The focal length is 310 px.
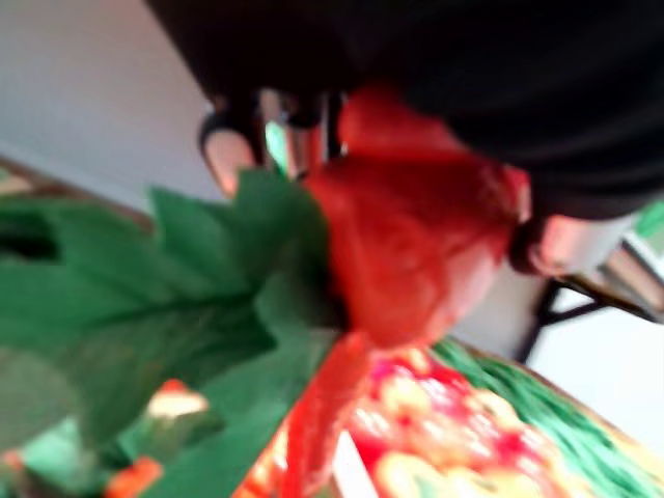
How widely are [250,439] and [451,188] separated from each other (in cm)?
8.3

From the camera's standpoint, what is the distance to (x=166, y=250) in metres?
0.055

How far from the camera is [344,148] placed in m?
0.077

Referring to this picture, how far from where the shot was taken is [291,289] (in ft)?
0.223

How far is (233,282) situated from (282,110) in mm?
62

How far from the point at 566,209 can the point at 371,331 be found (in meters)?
0.052

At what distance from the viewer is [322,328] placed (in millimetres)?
74

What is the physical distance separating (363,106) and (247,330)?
0.180 ft

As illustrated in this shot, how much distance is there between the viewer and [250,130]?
95 mm

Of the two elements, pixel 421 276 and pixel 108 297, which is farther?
pixel 421 276

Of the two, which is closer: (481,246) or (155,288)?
(155,288)

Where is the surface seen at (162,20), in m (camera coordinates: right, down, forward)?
(-0.038, -0.050, 0.066)

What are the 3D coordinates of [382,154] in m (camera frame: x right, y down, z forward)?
(0.009, -0.024, 0.071)

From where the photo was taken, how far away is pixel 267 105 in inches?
3.70

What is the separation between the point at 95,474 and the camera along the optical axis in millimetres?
178

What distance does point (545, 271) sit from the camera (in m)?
0.098

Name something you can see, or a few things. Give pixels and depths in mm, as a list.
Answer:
- carrot (415,238): 70 mm
